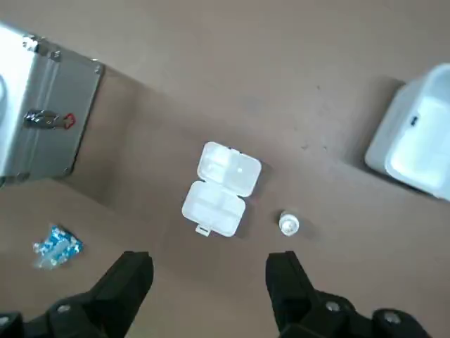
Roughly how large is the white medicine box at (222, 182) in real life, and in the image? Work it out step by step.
Actual size ~ 16.5 cm
Edge pixels: (204, 235), (235, 150)
Apparent size = sqrt((235 - 204)**2 + (235 - 150)**2) = 90 px
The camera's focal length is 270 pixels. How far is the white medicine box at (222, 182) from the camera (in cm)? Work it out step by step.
Distance from the camera = focal length * actual size / apparent size = 270 * 16.5 / 90 = 49.5 cm
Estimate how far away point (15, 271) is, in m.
0.653
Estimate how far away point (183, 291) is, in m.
0.565
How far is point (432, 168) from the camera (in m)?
0.430
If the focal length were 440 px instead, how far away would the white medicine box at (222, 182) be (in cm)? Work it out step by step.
Distance from the camera = focal length * actual size / apparent size = 440 * 16.5 / 90 = 80.7 cm
